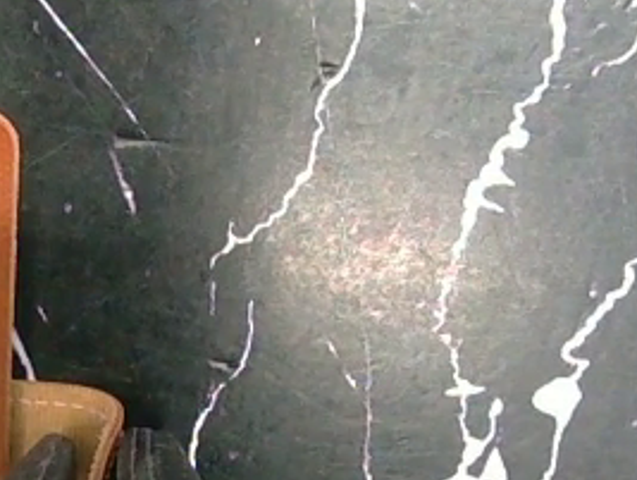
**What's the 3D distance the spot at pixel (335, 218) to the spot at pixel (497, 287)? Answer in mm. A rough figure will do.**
About 27 millimetres.

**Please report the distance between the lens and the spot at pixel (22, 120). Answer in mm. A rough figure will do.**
About 128 millimetres.

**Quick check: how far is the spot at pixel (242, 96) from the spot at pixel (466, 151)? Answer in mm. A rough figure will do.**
About 33 millimetres.

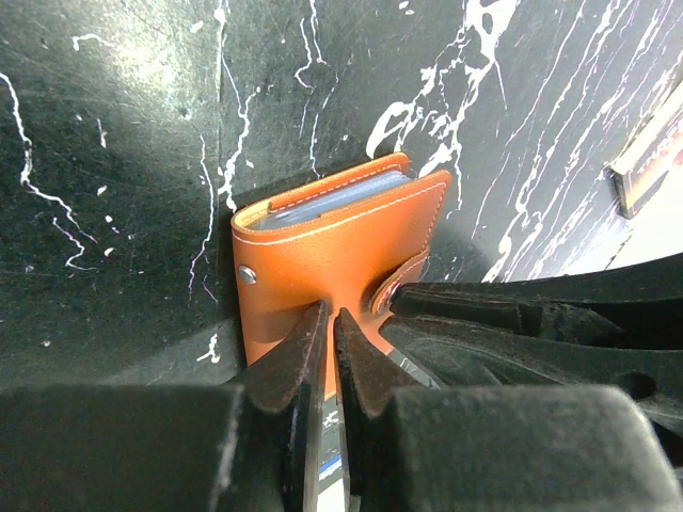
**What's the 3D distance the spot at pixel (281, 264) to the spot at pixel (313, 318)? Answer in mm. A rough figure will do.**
About 19 millimetres.

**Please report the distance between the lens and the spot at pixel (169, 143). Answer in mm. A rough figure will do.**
About 94 millimetres.

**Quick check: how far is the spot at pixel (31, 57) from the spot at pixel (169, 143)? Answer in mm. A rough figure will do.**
About 29 millimetres.

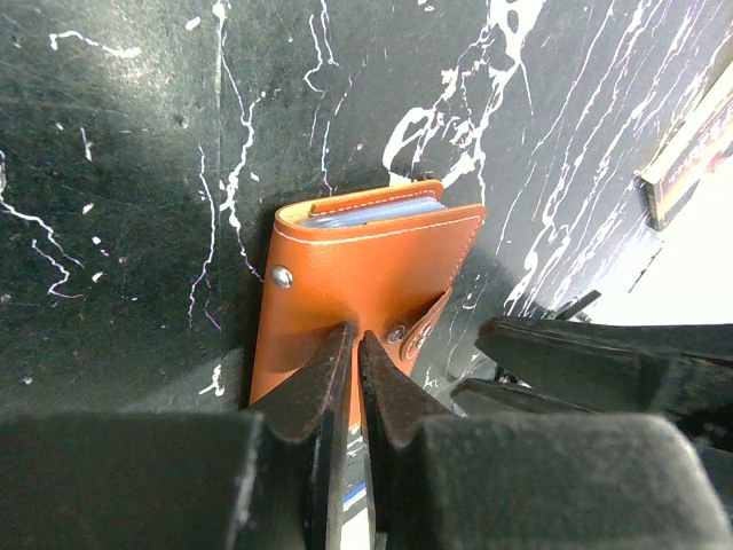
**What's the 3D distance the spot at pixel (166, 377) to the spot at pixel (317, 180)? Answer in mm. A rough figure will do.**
About 71 millimetres.

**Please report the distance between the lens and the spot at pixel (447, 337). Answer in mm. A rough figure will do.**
About 265 millimetres.

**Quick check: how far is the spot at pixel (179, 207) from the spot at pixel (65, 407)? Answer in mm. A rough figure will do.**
About 59 millimetres.

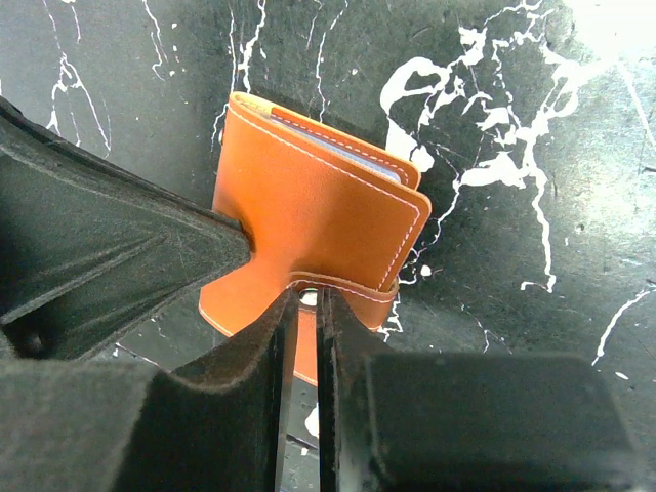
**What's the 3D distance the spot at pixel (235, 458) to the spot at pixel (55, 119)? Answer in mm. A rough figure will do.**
About 194 millimetres.

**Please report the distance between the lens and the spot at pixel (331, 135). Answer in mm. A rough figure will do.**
About 138 millimetres.

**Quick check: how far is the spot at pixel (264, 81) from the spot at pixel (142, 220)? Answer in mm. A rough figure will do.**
About 64 millimetres.

